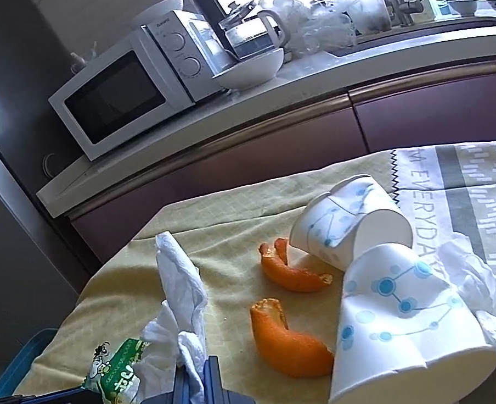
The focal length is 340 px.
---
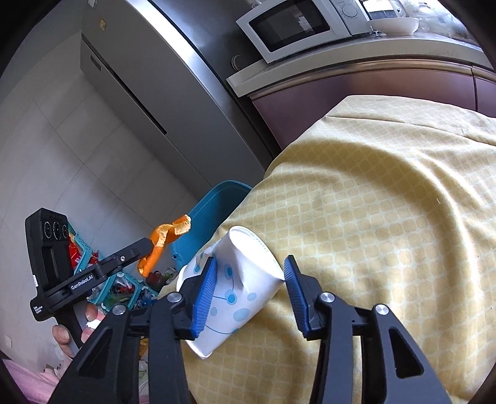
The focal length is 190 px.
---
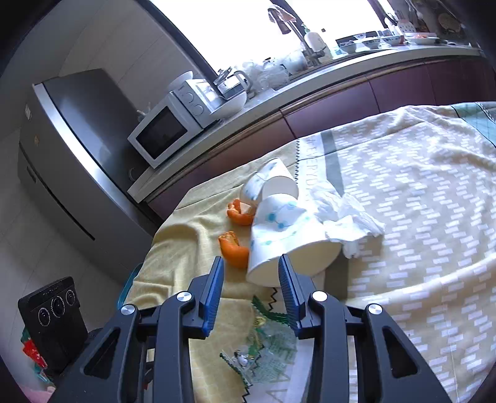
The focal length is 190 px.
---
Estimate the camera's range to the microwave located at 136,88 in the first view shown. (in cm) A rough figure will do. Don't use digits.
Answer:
eighty-one centimetres
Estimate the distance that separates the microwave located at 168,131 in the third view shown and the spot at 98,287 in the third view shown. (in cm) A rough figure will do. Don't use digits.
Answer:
one hundred thirty-seven centimetres
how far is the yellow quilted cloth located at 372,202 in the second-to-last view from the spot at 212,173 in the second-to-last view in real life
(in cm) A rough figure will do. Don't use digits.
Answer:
ninety-five centimetres
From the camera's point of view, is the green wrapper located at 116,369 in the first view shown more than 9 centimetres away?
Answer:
yes
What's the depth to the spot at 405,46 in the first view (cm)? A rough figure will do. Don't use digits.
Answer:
fifty-four centimetres
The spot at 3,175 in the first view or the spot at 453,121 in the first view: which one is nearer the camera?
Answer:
the spot at 453,121 in the first view
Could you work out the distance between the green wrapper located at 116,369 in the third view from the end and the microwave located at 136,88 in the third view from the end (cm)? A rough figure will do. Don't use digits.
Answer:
seventy-nine centimetres
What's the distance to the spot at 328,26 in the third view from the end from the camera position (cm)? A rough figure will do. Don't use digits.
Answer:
ninety-four centimetres
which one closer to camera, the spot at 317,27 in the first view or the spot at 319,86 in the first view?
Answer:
the spot at 319,86 in the first view
